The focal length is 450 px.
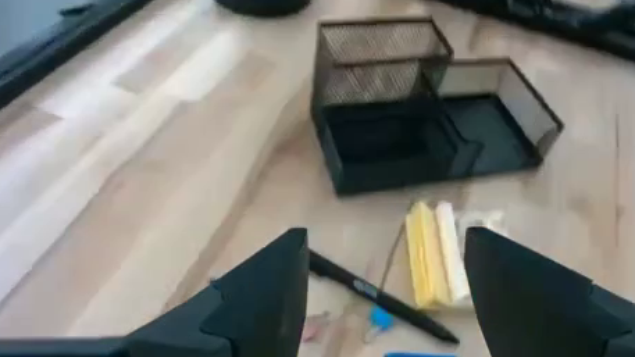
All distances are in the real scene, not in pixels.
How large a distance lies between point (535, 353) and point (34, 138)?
1.393 ft

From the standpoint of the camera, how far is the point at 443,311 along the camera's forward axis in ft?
1.050

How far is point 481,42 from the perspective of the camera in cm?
54.5

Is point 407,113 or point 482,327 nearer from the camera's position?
point 482,327

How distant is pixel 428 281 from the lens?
0.316 m

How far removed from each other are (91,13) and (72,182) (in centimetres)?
21.8

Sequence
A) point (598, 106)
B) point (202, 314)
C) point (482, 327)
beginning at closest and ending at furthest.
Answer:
point (202, 314) → point (482, 327) → point (598, 106)

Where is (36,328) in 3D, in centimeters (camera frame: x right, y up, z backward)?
(-17.6, -9.4, -29.5)

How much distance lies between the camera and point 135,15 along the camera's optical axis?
512 mm

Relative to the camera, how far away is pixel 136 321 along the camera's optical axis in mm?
302

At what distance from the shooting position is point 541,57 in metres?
0.534

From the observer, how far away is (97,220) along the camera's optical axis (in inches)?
13.65

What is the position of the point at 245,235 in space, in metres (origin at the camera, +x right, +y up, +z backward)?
(-0.054, -0.043, -0.348)

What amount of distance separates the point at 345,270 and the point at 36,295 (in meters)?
0.206

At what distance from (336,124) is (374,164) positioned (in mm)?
59

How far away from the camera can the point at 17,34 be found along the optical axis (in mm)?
1873

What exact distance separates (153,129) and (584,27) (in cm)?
52.8

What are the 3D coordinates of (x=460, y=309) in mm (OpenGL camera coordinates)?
(104, -94, -320)

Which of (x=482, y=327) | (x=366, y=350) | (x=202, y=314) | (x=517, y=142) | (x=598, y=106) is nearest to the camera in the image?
(x=202, y=314)

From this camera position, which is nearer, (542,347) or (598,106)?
(542,347)

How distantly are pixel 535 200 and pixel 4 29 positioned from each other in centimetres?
217.5

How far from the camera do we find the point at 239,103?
439 millimetres
